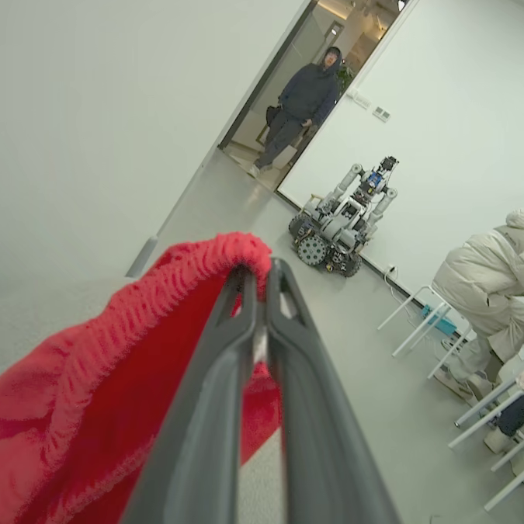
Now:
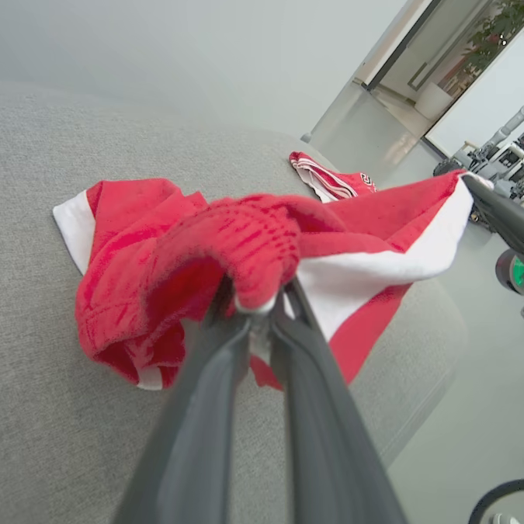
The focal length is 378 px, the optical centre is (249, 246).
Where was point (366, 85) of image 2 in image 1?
[218, 145]
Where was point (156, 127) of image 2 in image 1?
out of view
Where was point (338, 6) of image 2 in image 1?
[168, 121]
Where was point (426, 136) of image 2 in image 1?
[278, 189]
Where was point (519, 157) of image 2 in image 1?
[357, 210]
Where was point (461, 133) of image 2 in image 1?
[307, 187]
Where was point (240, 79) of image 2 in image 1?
[64, 203]
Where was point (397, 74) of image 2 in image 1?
[245, 132]
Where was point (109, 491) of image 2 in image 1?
out of view
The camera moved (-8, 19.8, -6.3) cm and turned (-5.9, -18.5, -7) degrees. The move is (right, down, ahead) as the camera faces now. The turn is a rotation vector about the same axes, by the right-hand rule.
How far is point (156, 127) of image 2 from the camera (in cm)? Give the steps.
Match in image 1: out of view, so can't triangulate
Depth by eye ≈ 45.8 cm
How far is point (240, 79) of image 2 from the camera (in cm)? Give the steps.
Match in image 1: (64, 203)
Lens distortion: small
Without the rotation = (64, 203) rotated by (5.9, 18.5, 7) degrees = (205, 155)
Parallax in y = 155 − 79 = 76 px
Pixels from centre = 155 − 246 = -91 px
Depth = (focal length × move down − pixels from centre × move ahead) ÷ parallax = (378 × 19.8 − (-91) × (-6.3)) ÷ 76 = (7484.4 − 573.3) ÷ 76 = 6911.1 ÷ 76 = 90.9 cm
